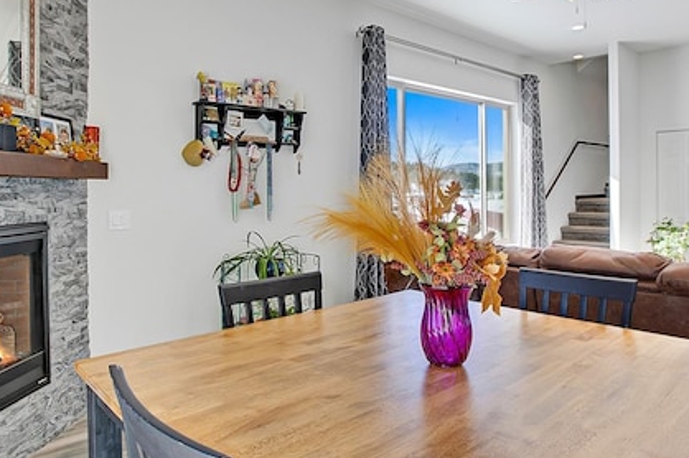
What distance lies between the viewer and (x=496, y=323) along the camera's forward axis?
6.33 feet

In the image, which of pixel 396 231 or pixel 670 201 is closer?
pixel 396 231

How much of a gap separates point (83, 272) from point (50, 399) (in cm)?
65

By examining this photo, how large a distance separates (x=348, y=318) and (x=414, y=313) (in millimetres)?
268

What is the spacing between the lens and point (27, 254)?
2.64 m

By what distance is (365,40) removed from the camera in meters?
4.29

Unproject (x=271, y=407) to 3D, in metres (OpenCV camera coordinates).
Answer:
(-0.16, 0.40, 1.23)

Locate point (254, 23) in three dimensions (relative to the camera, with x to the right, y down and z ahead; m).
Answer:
(-0.64, -1.47, 3.75)

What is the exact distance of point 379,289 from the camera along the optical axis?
14.2 ft

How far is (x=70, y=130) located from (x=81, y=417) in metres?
1.56

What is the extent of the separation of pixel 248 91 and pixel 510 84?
367cm

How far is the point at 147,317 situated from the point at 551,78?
5.75 metres

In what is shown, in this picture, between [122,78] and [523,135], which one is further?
[523,135]

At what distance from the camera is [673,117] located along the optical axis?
598 cm

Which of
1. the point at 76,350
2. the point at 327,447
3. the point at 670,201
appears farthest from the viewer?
the point at 670,201

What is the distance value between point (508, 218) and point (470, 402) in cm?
536

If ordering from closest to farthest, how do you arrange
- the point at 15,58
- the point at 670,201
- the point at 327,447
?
the point at 327,447, the point at 15,58, the point at 670,201

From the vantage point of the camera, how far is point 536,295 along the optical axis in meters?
3.20

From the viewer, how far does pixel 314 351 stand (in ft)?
5.37

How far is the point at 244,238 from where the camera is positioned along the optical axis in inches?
149

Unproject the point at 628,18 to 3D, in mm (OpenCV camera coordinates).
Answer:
(2708, -1999, 4785)

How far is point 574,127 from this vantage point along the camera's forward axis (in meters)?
7.17

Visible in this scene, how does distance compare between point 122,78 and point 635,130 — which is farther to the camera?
point 635,130
